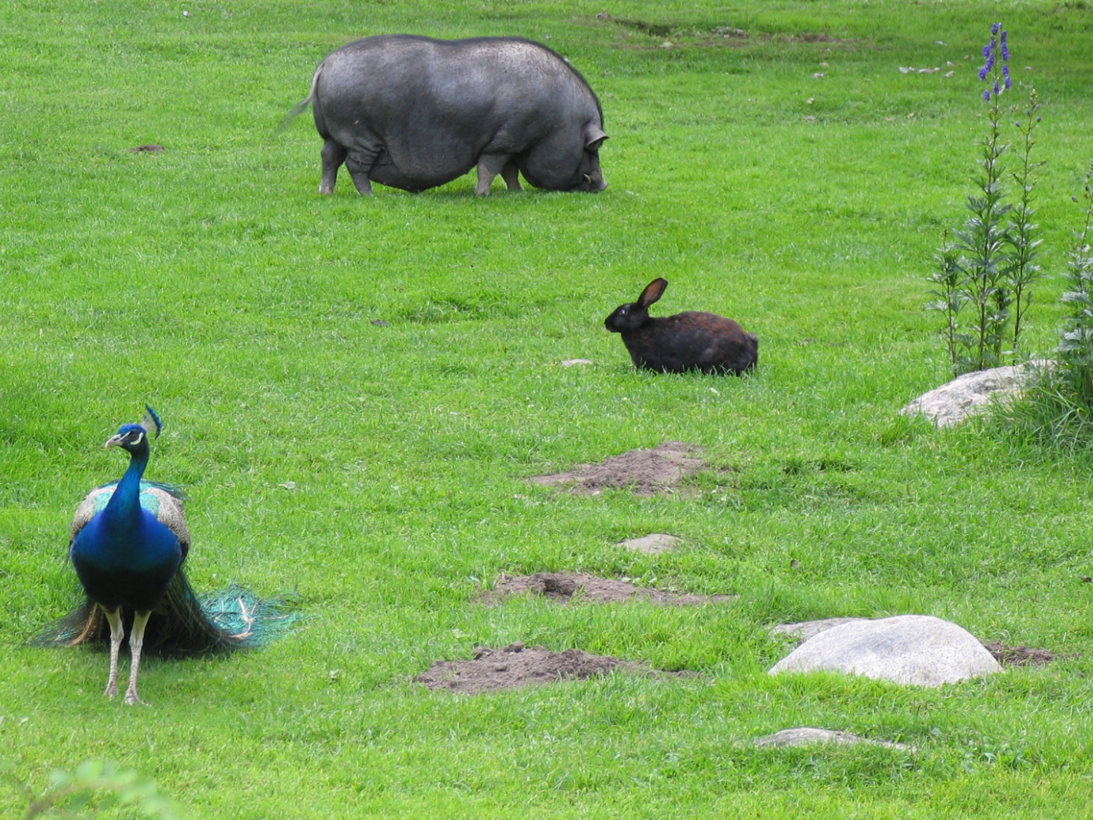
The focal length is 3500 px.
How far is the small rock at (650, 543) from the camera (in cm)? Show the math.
Endpoints: (620, 542), (681, 542)
Actual span ~ 24.7 cm
Span in the image = 681 - 620 = 61 px
Distance from the camera = focal length * actual span / span in the image = 3500 * 24.7 / 61 = 1417.2 cm
